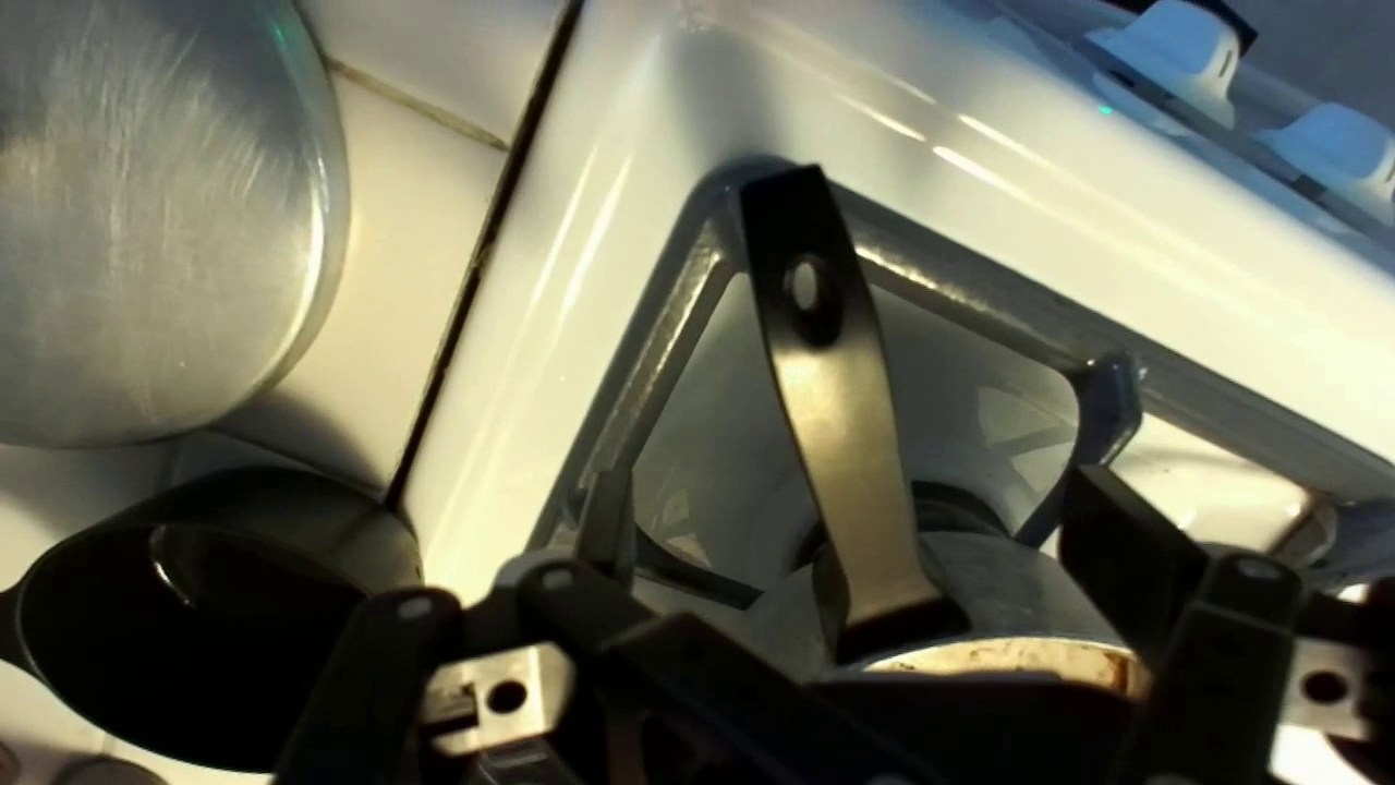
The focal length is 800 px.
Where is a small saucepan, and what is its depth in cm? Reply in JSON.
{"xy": [171, 617], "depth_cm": 24.3}
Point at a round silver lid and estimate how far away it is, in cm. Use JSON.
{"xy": [177, 178], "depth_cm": 17.5}
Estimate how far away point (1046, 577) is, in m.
0.21
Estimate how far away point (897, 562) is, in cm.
17.4
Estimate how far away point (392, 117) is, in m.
0.20
